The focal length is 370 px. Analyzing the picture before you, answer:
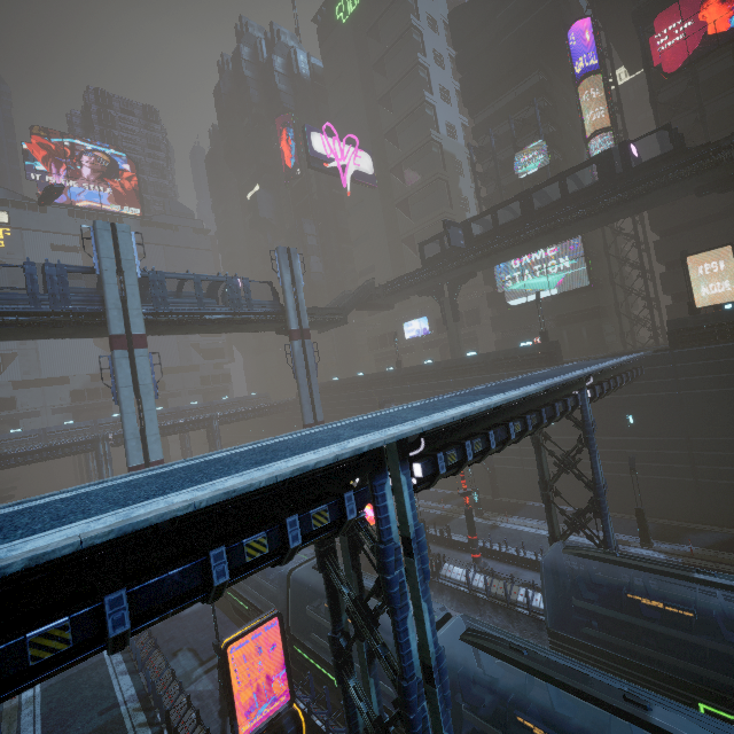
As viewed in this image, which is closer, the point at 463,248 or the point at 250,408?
the point at 463,248

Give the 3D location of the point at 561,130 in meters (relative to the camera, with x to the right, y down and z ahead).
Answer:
(22.15, -26.98, 41.81)

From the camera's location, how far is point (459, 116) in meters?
61.5

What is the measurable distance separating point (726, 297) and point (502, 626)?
105 feet

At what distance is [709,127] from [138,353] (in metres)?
49.3

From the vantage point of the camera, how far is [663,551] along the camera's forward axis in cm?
2261

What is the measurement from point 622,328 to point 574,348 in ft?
15.2

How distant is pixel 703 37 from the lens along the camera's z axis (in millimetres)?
28891

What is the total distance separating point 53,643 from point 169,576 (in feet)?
4.33

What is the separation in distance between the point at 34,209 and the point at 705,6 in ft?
354

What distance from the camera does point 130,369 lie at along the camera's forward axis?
25359 mm

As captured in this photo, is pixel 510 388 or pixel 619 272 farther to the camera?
pixel 619 272

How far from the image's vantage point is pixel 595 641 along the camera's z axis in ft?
47.6

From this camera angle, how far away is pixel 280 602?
2128 cm

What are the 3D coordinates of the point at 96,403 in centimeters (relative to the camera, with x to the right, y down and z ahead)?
(-5736, 767, 7794)

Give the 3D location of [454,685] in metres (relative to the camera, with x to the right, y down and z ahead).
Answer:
(2.90, 10.51, 12.12)

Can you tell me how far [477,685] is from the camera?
38.6ft

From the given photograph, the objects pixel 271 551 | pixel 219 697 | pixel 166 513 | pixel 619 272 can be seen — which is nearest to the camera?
pixel 166 513

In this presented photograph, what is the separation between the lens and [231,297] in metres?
32.1

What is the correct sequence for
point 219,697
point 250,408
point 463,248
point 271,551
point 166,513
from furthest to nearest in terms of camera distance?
point 250,408
point 463,248
point 219,697
point 271,551
point 166,513

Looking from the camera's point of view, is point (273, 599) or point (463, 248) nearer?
point (273, 599)

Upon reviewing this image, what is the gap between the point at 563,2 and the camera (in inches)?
1566

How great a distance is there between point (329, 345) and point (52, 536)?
7337 cm
